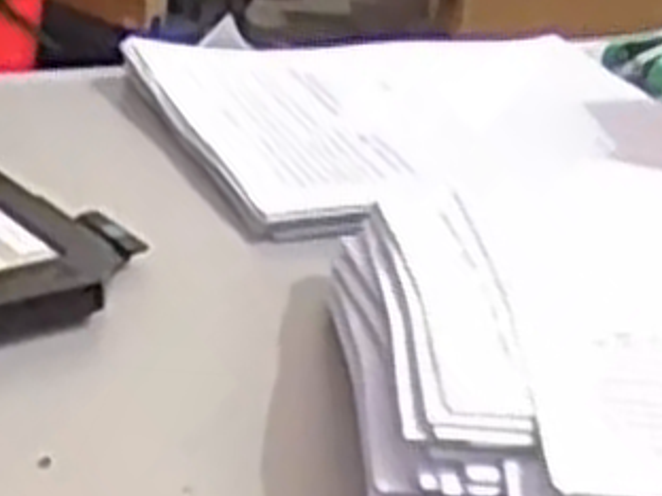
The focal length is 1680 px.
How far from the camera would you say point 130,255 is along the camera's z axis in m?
0.781

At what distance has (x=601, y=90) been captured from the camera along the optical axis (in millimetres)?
1067

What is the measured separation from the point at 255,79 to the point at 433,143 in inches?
4.68

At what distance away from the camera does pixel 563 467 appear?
57.0 centimetres

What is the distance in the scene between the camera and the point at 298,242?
0.814m

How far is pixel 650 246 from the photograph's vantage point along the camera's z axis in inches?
29.59

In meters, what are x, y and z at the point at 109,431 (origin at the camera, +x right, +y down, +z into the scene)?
(-0.086, 0.072, 0.651)

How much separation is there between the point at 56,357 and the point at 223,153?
24.4 cm

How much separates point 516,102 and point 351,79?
0.329ft

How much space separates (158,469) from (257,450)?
0.136 ft

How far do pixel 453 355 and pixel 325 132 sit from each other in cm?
34.0

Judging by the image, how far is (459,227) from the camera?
29.41 inches

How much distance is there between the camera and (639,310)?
67.9 cm

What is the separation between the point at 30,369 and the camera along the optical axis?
2.233 feet

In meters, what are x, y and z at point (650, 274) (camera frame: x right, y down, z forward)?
(0.136, 0.011, 0.718)

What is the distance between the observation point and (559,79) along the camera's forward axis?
106.2 cm

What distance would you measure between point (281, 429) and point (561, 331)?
117mm

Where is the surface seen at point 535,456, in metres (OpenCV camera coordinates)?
(0.070, 0.072, 0.578)
